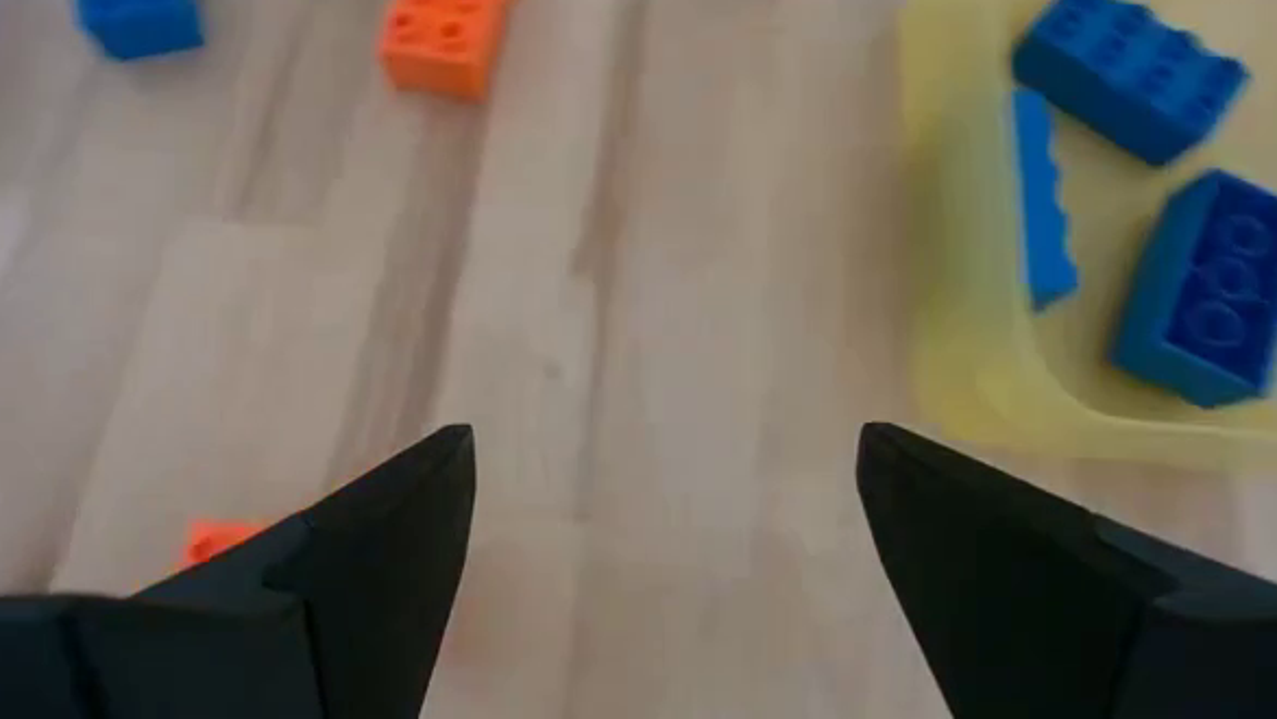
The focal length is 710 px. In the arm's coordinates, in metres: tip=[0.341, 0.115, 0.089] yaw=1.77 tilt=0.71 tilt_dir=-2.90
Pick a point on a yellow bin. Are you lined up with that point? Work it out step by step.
Yellow bin: at (1020, 388)
Going straight down, the gripper lands at: (644, 511)
Error right in the image ~ 0.080 m
Error up in the image ~ 0.021 m
Image right, in the arm's axes = (cos(yaw), sin(yaw)) = (cos(1.77), sin(1.77)) = (-0.198, 0.980)
Image up, in the arm's axes = (-sin(yaw), cos(yaw)) = (-0.980, -0.198)
Move = error right * image right + error up * image up = 0.080 * (-0.198, 0.980) + 0.021 * (-0.980, -0.198) = (-0.036, 0.074) m
Target = tip + move = (0.341, 0.115) + (-0.036, 0.074) = (0.305, 0.189) m
Length of the move = sqrt((-0.036)**2 + 0.074**2) = 0.082 m
Lined up (within 0.02 m)? 0.082 >= 0.02, so no
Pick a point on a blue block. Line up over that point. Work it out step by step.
Blue block: at (1119, 68)
Going straight down, the gripper lands at: (644, 511)
Error right in the image ~ 0.152 m
Error up in the image ~ 0.135 m
Image right, in the arm's axes = (cos(yaw), sin(yaw)) = (cos(1.77), sin(1.77)) = (-0.198, 0.980)
Image up, in the arm's axes = (-sin(yaw), cos(yaw)) = (-0.980, -0.198)
Move = error right * image right + error up * image up = 0.152 * (-0.198, 0.980) + 0.135 * (-0.980, -0.198) = (-0.162, 0.122) m
Target = tip + move = (0.341, 0.115) + (-0.162, 0.122) = (0.179, 0.237) m
Length of the move = sqrt((-0.162)**2 + 0.122**2) = 0.203 m
Lined up already (within 0.02 m)? 0.203 >= 0.02, so no
